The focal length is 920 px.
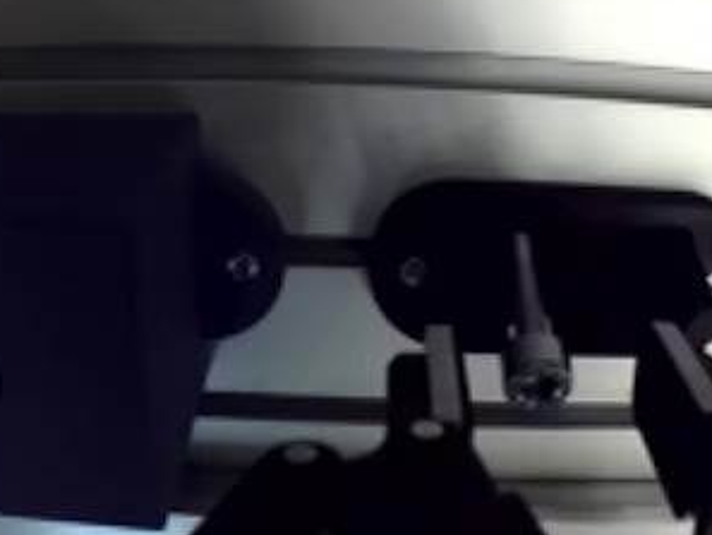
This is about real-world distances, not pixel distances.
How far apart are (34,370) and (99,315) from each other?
0.021m

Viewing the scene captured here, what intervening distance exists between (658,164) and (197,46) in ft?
0.400

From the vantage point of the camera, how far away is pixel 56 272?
0.170m

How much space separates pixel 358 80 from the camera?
0.738ft

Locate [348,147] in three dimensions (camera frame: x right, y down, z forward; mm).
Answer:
(-2, -30, 231)

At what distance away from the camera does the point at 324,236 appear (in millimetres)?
244

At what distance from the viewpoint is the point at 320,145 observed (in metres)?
0.231

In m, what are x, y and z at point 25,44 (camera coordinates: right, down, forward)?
(-0.085, -0.057, 0.220)

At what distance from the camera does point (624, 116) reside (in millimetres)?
224

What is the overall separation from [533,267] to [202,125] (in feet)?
0.294

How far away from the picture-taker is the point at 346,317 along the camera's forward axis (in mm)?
251

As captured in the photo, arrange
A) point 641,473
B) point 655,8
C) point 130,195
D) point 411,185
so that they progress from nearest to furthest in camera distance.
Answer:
1. point 130,195
2. point 655,8
3. point 411,185
4. point 641,473

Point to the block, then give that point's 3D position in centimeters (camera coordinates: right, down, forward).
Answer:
(15,329), at (-6.8, 1.2, 17.6)

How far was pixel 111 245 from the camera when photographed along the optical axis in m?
0.168

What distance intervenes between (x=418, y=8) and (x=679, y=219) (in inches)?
3.36

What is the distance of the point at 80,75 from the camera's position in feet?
0.743

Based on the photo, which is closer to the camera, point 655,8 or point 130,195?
point 130,195
